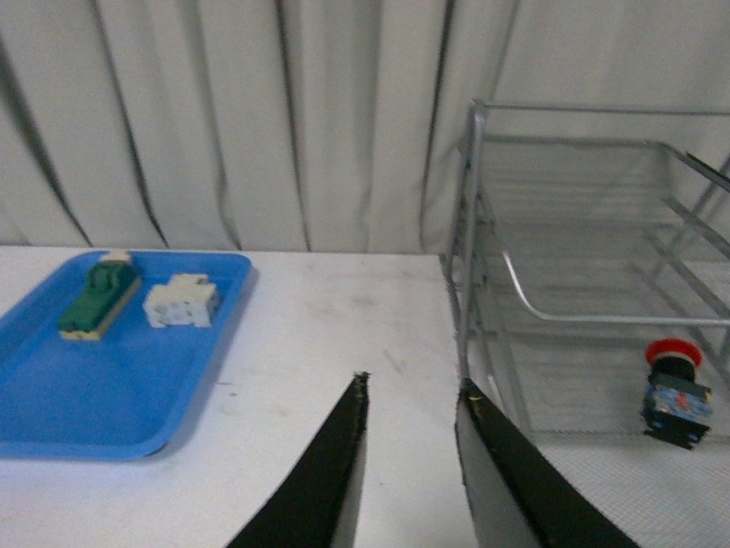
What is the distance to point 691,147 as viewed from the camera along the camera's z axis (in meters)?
0.57

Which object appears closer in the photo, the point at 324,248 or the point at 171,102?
the point at 171,102

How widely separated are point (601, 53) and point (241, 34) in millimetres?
414

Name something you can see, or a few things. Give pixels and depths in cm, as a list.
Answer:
- green-topped block (102, 297): 57.0 cm
- rack (469, 230): 46.1 cm
- button (676, 388): 32.9 cm
- white component (180, 301): 54.8 cm

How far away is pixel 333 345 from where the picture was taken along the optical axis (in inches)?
21.39

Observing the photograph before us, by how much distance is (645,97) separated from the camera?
546mm

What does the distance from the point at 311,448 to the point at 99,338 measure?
1.856 ft

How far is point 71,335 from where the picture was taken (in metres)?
0.54

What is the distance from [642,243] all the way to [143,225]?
73.0 centimetres

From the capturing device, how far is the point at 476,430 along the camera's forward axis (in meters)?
0.08

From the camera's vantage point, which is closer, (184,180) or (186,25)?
(186,25)

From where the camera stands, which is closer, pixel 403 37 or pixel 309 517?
pixel 309 517

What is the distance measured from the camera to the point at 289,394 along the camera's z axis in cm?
47.9

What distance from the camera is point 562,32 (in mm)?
508

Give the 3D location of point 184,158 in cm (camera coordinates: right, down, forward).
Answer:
(-24.2, -16.4, 60.9)

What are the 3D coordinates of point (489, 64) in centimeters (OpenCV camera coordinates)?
(14.6, -25.1, 52.6)

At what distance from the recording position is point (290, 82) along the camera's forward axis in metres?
0.56

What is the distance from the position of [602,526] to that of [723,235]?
56.5cm
